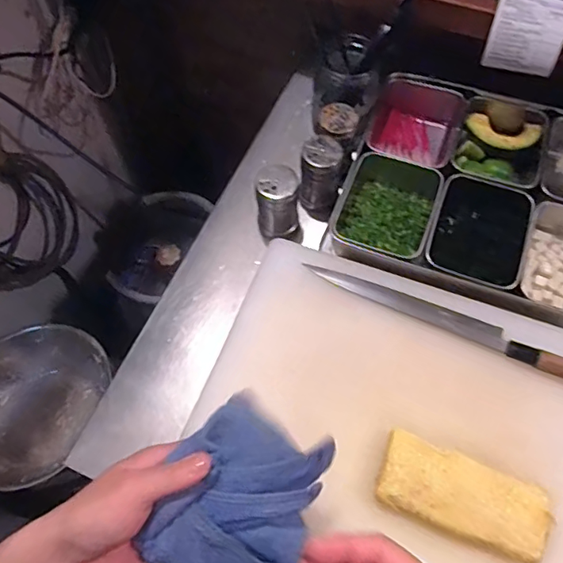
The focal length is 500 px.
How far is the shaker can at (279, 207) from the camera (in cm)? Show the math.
Edge pixels: (277, 164), (276, 238)
True span ≈ 9.0 cm
Span in the image = √((277 − 276)² + (238 − 164)²) = 74 px
Distance from the camera = focal length × true span / span in the image = 500 × 9.0 / 74 = 60.8 cm
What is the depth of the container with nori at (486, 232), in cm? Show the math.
Edge pixels: (495, 184), (468, 279)
True span ≈ 12.1 cm
Span in the image = √((495 − 468)² + (279 − 184)²) = 99 px
Distance from the camera = focal length × true span / span in the image = 500 × 12.1 / 99 = 61.1 cm
